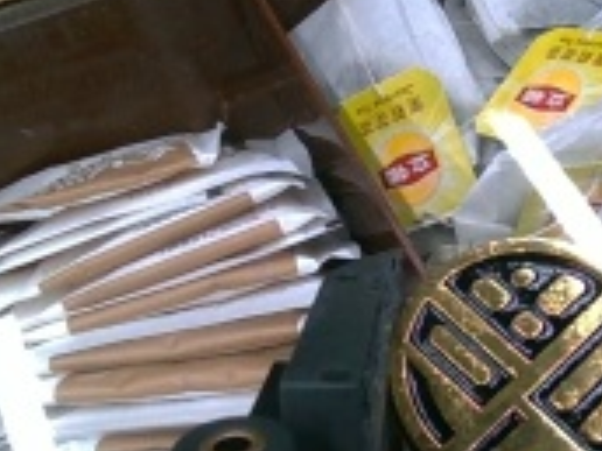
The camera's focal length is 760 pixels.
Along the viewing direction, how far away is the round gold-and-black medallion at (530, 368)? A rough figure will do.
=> 0.09 m or so.
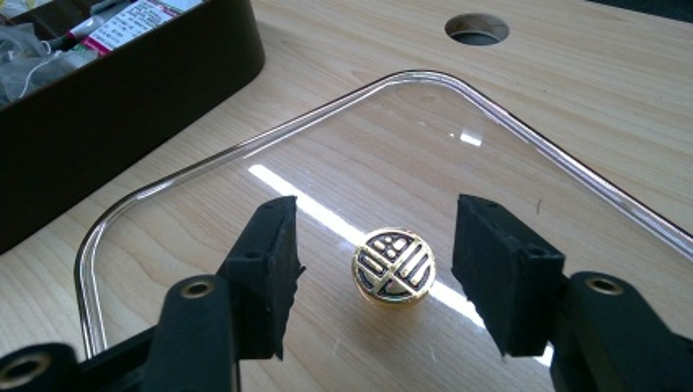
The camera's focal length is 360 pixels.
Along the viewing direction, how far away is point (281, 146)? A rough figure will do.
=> 0.22 m or so.
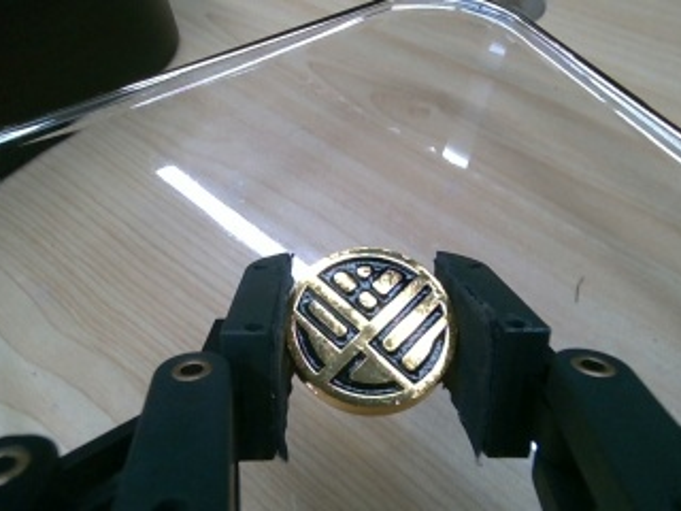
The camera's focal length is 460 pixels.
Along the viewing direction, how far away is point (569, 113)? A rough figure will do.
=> 0.21 m or so.
